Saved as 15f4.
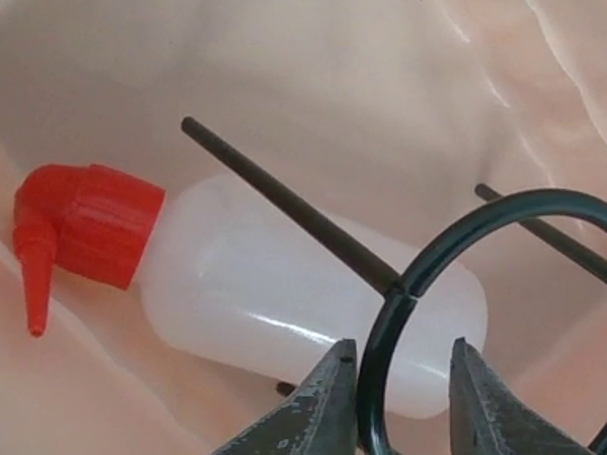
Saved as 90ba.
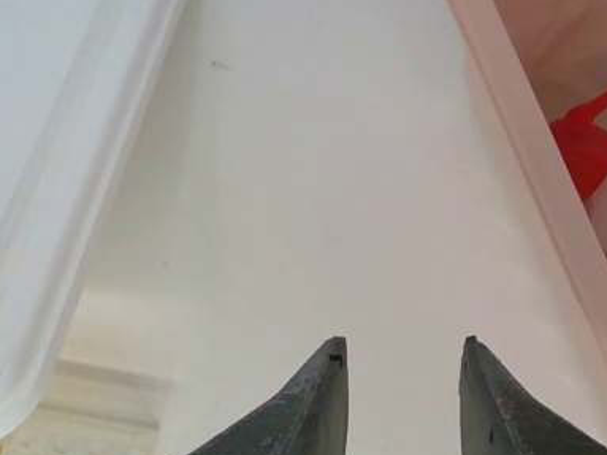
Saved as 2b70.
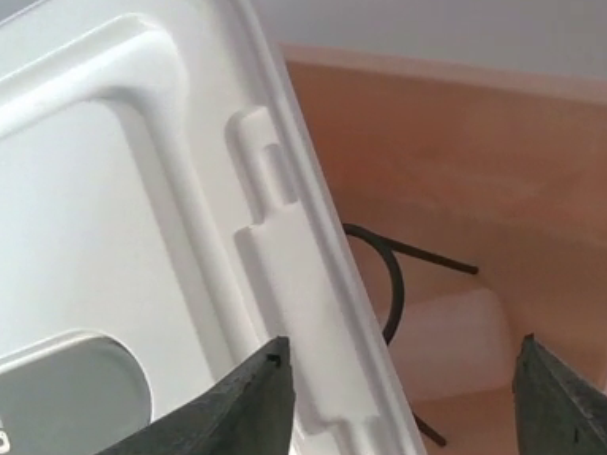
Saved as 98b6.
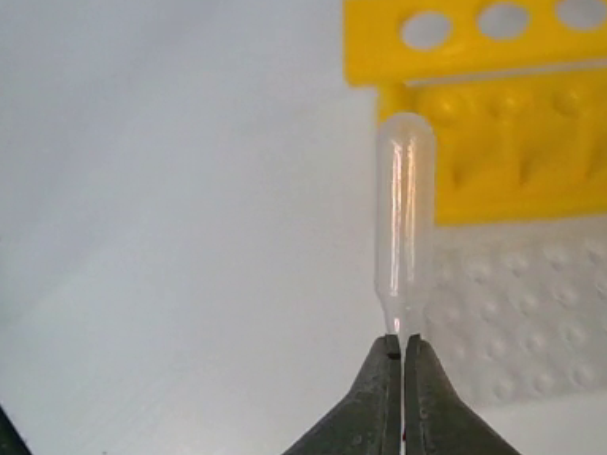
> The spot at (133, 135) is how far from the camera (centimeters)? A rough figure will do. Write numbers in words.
Forty-two centimetres.
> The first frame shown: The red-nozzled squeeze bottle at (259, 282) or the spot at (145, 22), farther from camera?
The spot at (145, 22).
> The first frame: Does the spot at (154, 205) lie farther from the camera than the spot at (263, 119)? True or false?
False.
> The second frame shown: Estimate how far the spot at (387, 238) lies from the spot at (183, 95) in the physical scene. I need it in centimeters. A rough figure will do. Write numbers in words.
Fourteen centimetres.
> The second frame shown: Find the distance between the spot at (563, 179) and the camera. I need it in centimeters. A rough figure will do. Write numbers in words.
Twenty-one centimetres.
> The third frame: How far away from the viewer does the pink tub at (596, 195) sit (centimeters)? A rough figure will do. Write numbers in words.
Thirty-seven centimetres.
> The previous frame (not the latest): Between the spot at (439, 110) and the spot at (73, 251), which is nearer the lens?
The spot at (73, 251).
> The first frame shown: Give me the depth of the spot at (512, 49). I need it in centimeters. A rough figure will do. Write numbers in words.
Twenty-six centimetres.
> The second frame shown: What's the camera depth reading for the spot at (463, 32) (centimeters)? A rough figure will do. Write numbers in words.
Twenty-three centimetres.
